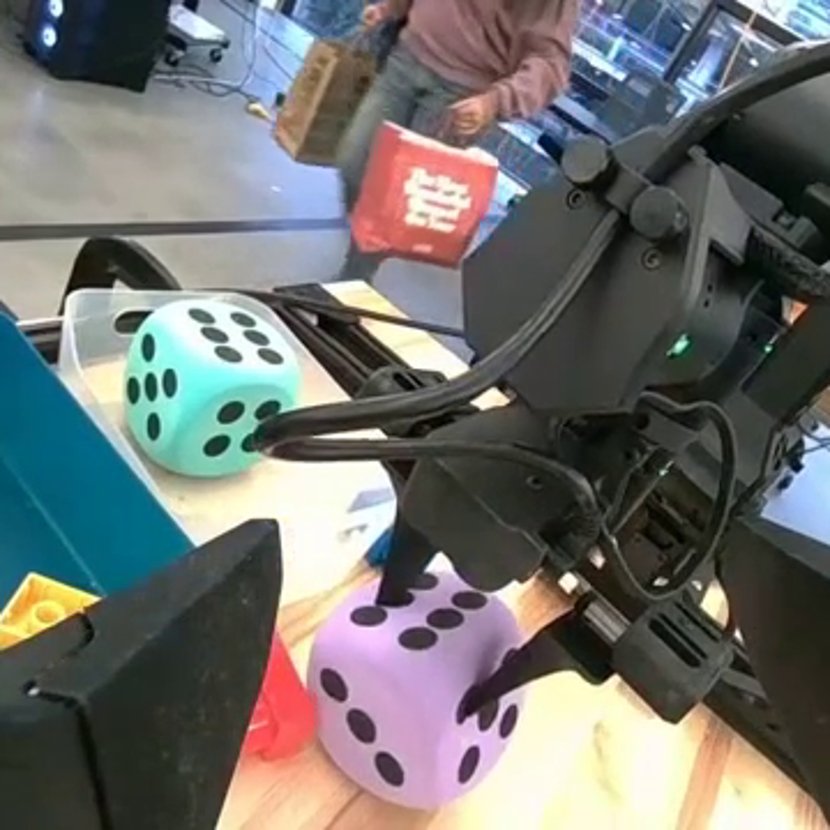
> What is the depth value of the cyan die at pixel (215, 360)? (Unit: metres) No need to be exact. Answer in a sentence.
Looking through the camera, the cyan die at pixel (215, 360) is about 0.42 m away.
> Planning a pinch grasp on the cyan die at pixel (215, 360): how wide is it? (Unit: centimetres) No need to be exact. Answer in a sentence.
The cyan die at pixel (215, 360) is approximately 10 cm in width.
